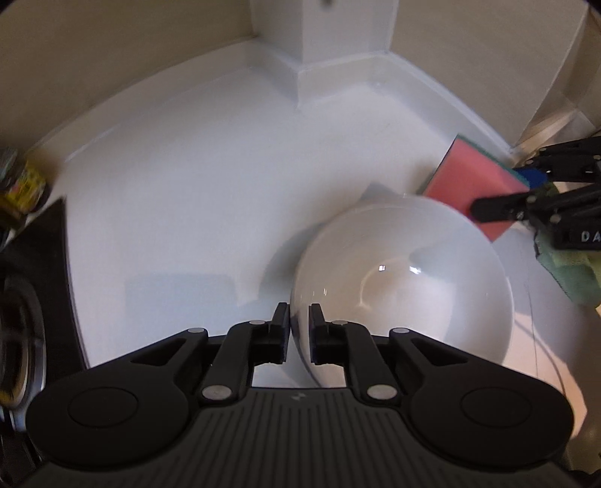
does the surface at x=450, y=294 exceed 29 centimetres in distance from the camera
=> no
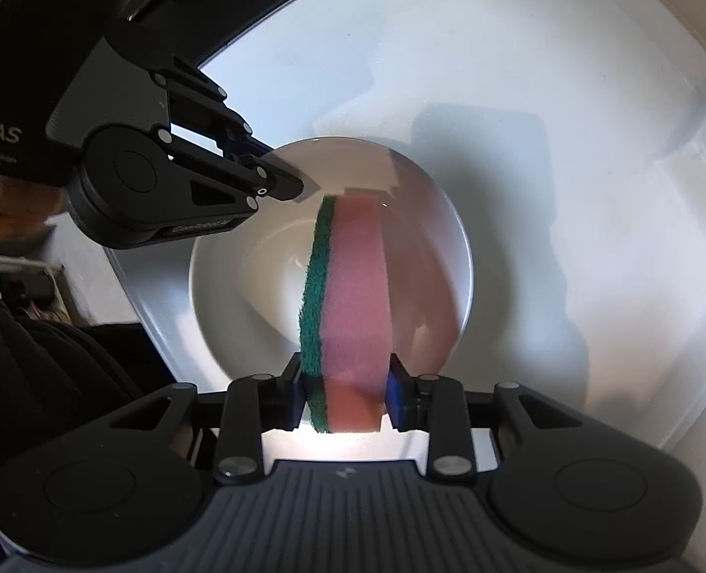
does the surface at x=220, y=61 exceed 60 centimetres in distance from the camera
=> no
